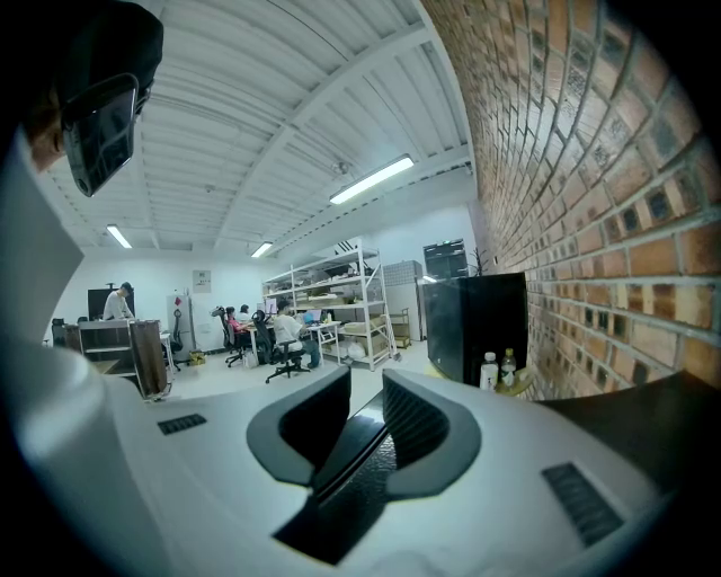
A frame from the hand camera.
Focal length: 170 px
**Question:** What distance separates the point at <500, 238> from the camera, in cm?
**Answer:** Maybe 128.6cm.

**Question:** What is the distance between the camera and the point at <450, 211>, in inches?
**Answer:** The depth is 132.7in.

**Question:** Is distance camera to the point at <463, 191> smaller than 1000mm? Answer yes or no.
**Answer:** No.

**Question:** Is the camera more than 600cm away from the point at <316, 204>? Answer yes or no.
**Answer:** No.

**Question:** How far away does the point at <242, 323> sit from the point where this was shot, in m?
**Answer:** It's 3.057m away.

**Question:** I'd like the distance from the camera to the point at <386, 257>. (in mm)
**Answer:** Roughly 4194mm.

